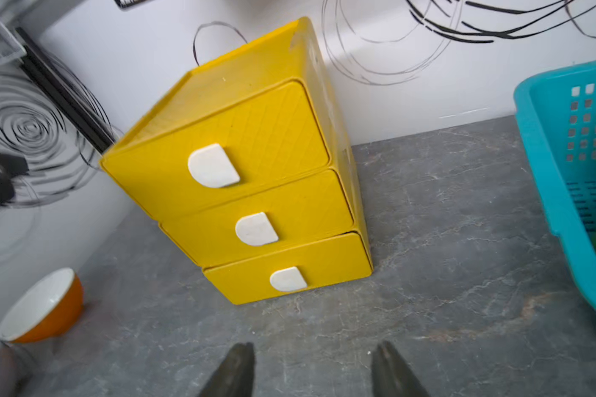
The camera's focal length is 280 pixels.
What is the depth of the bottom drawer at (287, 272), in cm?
33.2
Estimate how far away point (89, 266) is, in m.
0.593
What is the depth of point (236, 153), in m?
0.220
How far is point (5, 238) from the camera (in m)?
0.557
